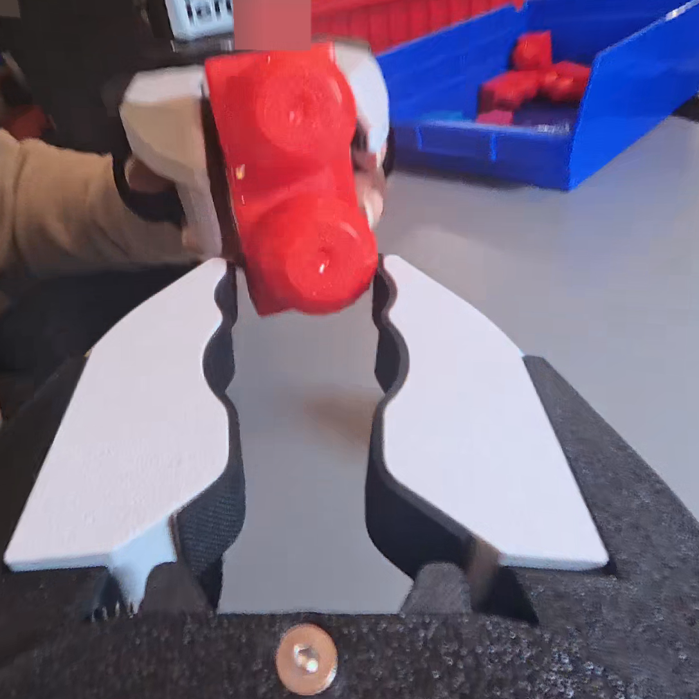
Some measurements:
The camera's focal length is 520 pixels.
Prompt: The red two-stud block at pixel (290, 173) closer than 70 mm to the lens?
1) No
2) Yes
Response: 1) No

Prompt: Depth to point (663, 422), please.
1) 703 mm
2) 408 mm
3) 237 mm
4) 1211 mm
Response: 3) 237 mm

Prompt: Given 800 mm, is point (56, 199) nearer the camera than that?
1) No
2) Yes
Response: 2) Yes

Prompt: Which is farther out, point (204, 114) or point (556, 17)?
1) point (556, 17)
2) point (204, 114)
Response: 1) point (556, 17)

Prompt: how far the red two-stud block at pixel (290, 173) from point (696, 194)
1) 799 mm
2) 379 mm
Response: 2) 379 mm

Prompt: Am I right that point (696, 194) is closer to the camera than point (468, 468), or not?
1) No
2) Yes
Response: 1) No

